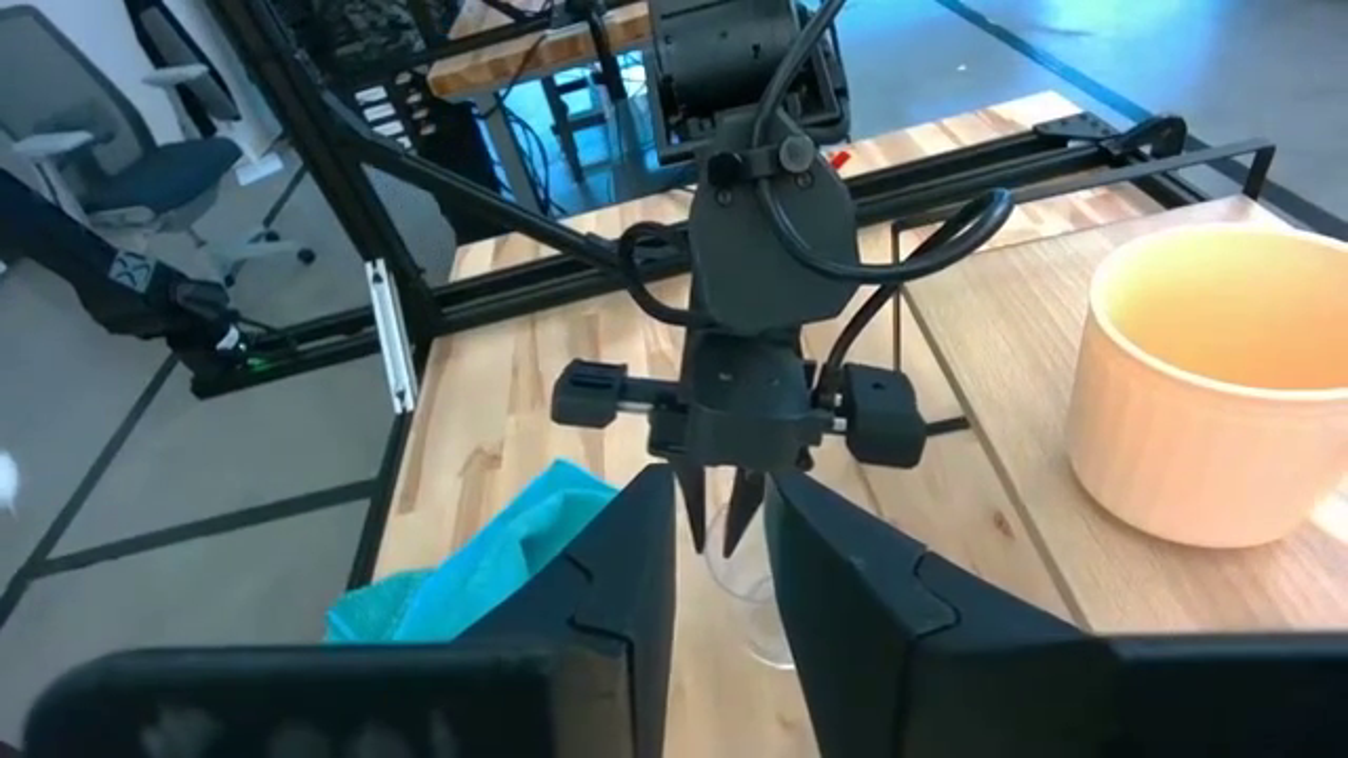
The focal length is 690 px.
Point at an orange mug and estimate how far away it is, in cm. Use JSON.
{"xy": [1210, 392], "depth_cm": 19.9}
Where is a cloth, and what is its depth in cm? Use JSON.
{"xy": [418, 607], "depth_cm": 44.9}
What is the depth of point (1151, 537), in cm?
25.7
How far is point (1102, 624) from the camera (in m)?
0.24
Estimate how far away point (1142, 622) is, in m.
0.24
